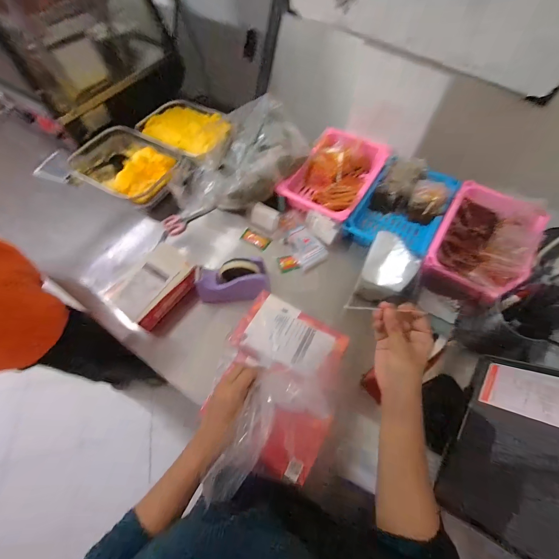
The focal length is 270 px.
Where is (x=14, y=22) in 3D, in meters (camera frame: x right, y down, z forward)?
(-0.609, -0.593, 0.618)

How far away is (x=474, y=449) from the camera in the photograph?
0.404m

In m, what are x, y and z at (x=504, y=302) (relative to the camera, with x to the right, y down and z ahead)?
(0.404, 0.041, 0.481)

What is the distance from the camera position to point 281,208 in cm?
73.1

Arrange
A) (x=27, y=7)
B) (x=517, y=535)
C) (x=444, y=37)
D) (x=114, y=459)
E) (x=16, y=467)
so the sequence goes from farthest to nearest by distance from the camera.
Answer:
(x=114, y=459)
(x=16, y=467)
(x=27, y=7)
(x=444, y=37)
(x=517, y=535)

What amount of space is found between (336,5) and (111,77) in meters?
0.708

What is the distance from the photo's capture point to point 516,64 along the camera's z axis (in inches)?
20.54

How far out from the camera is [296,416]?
38.2cm

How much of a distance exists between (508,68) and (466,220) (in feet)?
1.008

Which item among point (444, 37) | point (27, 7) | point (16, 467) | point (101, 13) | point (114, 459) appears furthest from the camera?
point (114, 459)

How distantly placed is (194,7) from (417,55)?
31.05 inches

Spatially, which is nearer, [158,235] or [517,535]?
[517,535]

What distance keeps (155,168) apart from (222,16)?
27.37 inches

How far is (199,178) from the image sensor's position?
2.289ft

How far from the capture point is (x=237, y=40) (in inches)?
41.14

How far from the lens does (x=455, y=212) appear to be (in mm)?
670

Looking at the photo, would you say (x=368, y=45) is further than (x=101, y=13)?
No

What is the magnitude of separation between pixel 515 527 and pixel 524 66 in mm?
761

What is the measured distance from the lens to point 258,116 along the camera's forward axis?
69.2 centimetres

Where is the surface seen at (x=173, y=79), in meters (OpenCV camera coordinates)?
(-0.396, -0.751, 1.008)

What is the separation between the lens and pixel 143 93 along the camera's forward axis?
957mm

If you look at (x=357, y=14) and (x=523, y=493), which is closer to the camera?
(x=523, y=493)

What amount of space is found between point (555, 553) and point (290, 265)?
1.859 ft
